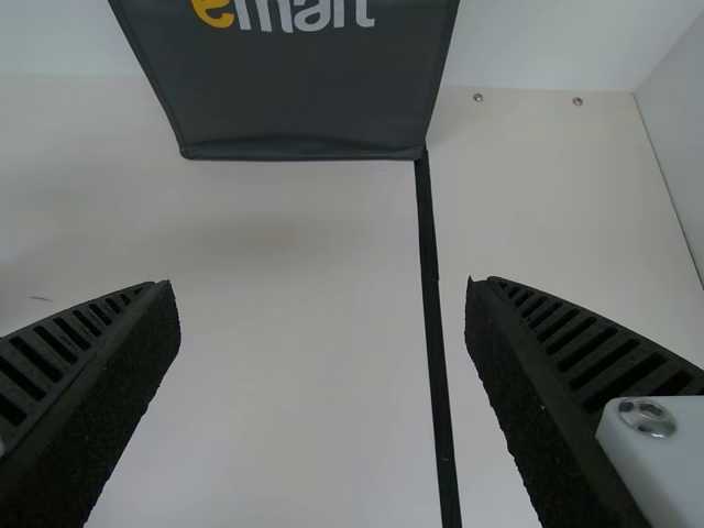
Q: quick q: pixel column 463, row 352 under 30in from the cam? True or false?
A: True
Q: Pick the nearer of pixel column 338, row 61 and pixel column 553, row 80.
A: pixel column 338, row 61
Q: Which is more close to camera, pixel column 22, row 356 or pixel column 145, row 235?
A: pixel column 22, row 356
Q: What is the depth value of pixel column 398, row 348? (in inches)
A: 17.3
